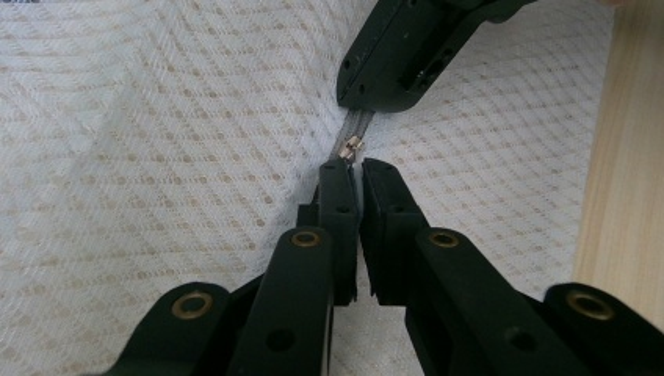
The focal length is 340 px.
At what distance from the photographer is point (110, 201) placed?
0.10 metres

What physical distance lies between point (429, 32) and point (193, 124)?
0.248 ft

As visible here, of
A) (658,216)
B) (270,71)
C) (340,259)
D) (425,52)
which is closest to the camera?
(340,259)

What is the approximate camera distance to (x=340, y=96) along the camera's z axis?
4.42 inches

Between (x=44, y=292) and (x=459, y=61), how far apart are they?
155 mm

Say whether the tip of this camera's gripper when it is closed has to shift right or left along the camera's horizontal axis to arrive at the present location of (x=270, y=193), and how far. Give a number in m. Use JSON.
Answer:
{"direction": "left", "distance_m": 0.030}

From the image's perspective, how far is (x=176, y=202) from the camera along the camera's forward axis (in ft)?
0.34

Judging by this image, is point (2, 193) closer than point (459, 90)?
Yes

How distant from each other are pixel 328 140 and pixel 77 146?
7.5 cm

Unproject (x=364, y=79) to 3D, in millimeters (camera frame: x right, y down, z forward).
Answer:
(10, -33, 103)

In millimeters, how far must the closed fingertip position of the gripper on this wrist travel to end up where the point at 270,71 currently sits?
51

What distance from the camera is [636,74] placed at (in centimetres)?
15.0

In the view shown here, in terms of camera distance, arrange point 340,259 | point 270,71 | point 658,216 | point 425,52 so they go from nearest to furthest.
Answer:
point 340,259
point 425,52
point 270,71
point 658,216

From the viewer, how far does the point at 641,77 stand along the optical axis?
0.493 feet

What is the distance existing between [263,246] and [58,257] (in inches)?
2.22

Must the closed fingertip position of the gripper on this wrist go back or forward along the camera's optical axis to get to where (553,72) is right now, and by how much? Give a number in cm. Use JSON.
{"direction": "forward", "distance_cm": 2.7}

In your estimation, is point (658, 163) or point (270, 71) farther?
point (658, 163)

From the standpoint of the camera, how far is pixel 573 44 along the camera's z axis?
143 millimetres

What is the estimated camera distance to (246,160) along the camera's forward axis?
0.11m

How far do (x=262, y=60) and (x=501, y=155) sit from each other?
94 millimetres

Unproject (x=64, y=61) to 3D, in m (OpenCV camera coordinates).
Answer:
(-0.085, -0.040, 0.107)

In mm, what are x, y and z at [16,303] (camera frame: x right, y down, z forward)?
(-85, 31, 91)

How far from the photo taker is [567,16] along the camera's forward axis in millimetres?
147

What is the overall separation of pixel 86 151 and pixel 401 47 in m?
0.10

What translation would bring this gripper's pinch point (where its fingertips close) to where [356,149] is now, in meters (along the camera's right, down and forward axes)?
(-0.002, -0.015, 0.001)

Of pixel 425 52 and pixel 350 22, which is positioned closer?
pixel 425 52

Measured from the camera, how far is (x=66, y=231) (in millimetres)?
96
